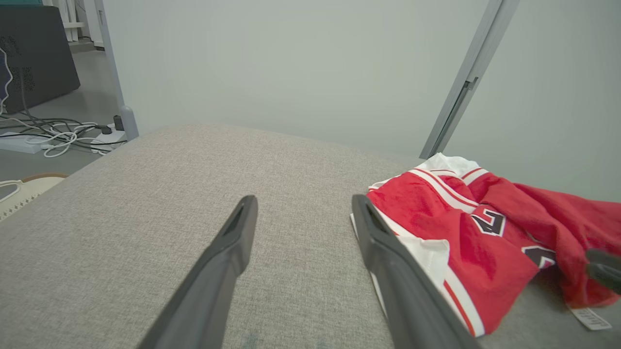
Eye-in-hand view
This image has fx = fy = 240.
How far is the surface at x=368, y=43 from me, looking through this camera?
604 millimeters
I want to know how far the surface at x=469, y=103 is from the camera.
666 millimeters
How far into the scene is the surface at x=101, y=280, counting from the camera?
177 millimeters
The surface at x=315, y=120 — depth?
730 millimeters
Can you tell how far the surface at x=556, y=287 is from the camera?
224 millimeters
